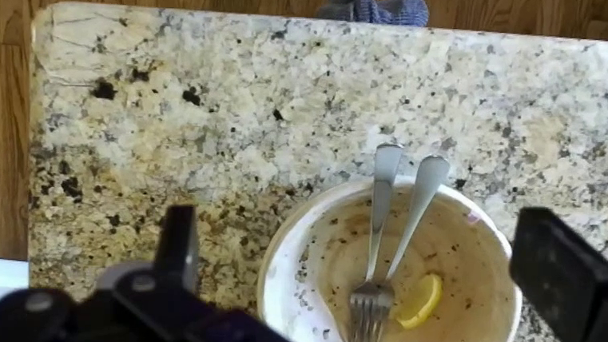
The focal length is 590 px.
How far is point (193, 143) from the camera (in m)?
0.524
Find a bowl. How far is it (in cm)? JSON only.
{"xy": [458, 248], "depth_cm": 50.3}
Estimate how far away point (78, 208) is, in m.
0.547
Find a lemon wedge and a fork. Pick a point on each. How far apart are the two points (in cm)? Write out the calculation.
Lemon wedge: at (416, 306), depth ≈ 52.3 cm
Fork: at (370, 300), depth ≈ 52.4 cm
Offset across the image ≈ 4.2 cm
Depth offset = 52.4 - 52.3 = 0.1 cm
Distance = √(offset across the image² + depth offset²) = √(4.2² + 0.1²) = 4.2 cm
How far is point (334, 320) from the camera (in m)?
0.536
